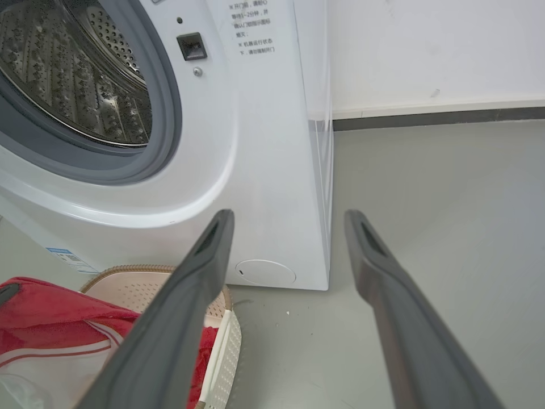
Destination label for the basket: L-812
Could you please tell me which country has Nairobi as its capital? Nairobi is the capital of Kenya.
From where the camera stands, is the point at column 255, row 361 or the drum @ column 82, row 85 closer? point at column 255, row 361
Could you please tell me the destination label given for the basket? L-812
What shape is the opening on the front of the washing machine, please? Round
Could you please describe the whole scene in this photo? A white front-loading washing machine with its drum opening exposed stands on a smooth grey floor near a white wall. A light-coloured basket holding red and white fabric sits in front of it. Two dark grey gripper fingers reach in from the bottom of the view.
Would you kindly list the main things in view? A washing machine, a basket, red and white fabric, two gripper fingers, a grey floor and a white wall.
